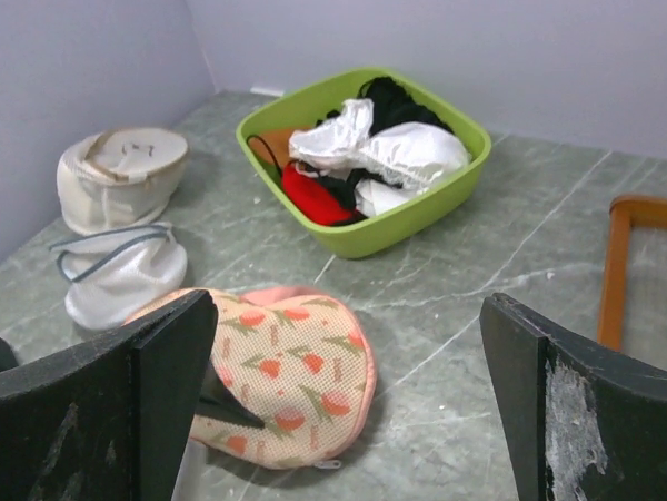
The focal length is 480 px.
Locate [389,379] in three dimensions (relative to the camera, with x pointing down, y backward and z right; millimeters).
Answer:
(134, -502, 59)

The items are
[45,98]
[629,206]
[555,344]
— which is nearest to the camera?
[555,344]

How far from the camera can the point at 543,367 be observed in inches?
3.75

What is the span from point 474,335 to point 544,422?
1.433ft

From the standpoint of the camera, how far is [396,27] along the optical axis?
73.5cm

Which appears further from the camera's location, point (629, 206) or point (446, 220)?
point (446, 220)

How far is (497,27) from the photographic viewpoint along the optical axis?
25.37 inches

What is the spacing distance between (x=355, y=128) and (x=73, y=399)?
627 mm

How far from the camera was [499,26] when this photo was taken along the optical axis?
64.2 cm

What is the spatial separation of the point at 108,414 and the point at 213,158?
81.6cm

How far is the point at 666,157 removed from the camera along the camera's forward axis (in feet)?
2.051

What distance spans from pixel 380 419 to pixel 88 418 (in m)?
0.423

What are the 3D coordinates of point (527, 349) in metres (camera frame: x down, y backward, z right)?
(0.022, -0.104, 0.043)

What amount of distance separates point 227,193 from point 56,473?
73.2 centimetres

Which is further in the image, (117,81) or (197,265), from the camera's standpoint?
(117,81)

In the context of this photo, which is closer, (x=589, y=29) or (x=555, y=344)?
(x=555, y=344)

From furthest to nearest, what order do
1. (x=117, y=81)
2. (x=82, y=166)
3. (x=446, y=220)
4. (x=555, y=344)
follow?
(x=117, y=81) > (x=82, y=166) > (x=446, y=220) > (x=555, y=344)

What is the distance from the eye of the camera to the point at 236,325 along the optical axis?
20.39 inches

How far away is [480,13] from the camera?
64.6cm

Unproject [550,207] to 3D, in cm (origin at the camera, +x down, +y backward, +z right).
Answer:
(-5.6, -61.3, 28.5)

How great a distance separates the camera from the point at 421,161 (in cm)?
59.6

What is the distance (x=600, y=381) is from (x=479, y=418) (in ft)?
1.362

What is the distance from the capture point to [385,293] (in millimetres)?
578
